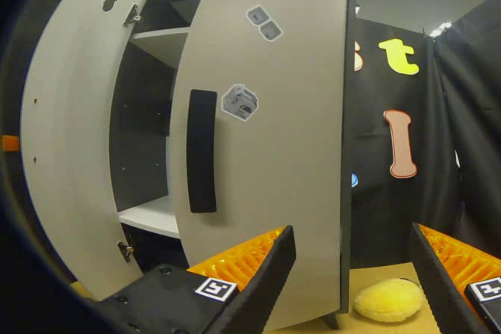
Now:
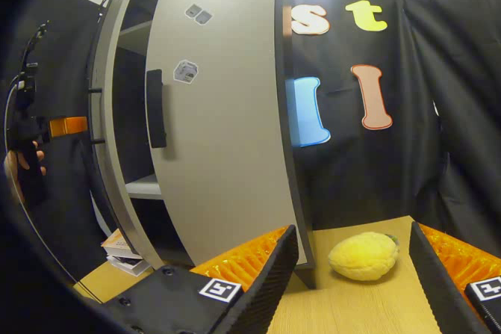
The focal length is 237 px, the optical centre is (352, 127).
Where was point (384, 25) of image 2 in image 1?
[416, 68]
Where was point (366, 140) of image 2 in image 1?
[391, 187]
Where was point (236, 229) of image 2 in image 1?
hidden
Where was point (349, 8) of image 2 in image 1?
[383, 46]
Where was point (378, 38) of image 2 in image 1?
[410, 82]
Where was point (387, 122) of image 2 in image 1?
[412, 171]
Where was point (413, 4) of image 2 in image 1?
[444, 49]
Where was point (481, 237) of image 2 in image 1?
hidden
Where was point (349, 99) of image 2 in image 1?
[378, 145]
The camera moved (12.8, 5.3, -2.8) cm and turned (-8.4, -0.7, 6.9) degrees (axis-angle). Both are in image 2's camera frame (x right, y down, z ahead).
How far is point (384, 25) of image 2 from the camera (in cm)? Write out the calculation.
Match in image 1: (416, 68)
Lens distortion: too large to triangulate
Estimated depth ~ 116.0 cm
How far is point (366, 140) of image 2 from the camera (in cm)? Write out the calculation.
Match in image 1: (391, 187)
Lens distortion: too large to triangulate
Estimated depth ~ 94.4 cm
